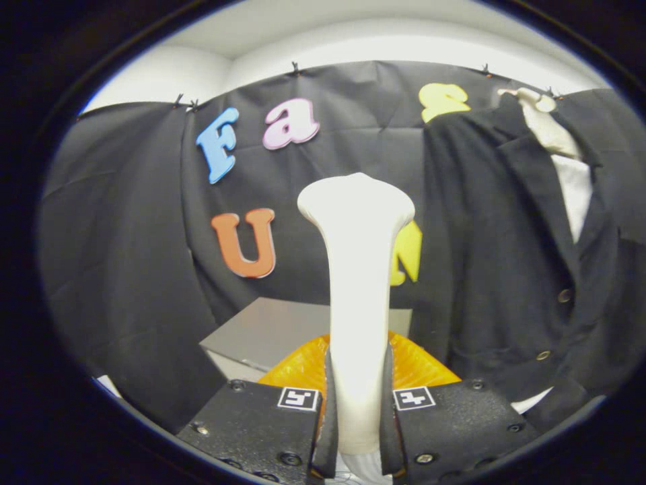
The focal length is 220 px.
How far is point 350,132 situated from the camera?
0.60 meters

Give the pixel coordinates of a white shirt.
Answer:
[577, 192]

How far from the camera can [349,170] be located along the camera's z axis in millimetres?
629

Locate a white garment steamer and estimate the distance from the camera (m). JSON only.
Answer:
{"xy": [357, 269], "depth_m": 0.125}

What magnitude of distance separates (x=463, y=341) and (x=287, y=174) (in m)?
0.69

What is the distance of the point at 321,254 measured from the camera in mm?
714

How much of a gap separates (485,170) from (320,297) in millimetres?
683

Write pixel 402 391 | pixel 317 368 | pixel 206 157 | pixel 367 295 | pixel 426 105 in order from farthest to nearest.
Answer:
pixel 206 157 > pixel 426 105 > pixel 367 295 > pixel 317 368 > pixel 402 391

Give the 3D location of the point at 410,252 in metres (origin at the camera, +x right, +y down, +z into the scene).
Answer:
(0.271, 0.037, 0.635)

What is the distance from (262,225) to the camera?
29.06 inches

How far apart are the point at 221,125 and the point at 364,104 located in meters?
0.56

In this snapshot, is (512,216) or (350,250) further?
(512,216)

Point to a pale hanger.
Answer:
[547, 124]

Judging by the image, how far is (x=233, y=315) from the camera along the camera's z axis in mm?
866

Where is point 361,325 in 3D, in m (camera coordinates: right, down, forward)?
(0.020, 0.052, 0.109)

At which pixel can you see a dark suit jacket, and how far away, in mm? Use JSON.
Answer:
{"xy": [517, 269], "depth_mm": 168}

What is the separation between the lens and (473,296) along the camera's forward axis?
19.8 cm

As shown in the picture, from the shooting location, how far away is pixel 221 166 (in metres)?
0.71

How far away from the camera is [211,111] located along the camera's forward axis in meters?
0.67

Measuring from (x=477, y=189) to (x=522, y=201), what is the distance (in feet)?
0.20

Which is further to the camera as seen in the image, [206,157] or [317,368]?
[206,157]
